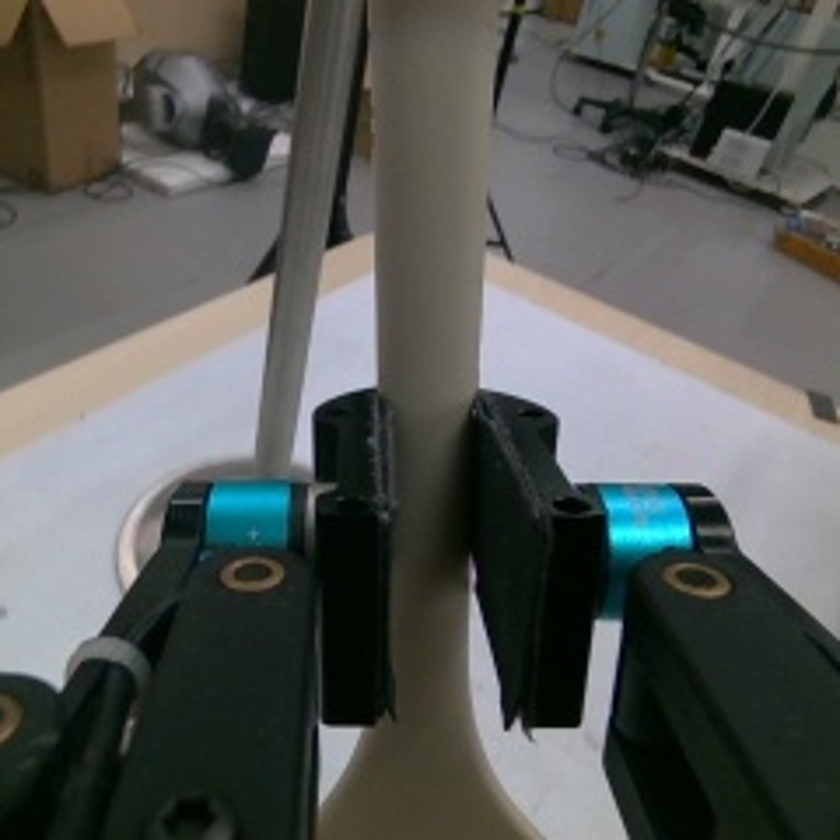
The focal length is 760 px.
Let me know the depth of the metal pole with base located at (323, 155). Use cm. Approximately 27.4 cm.
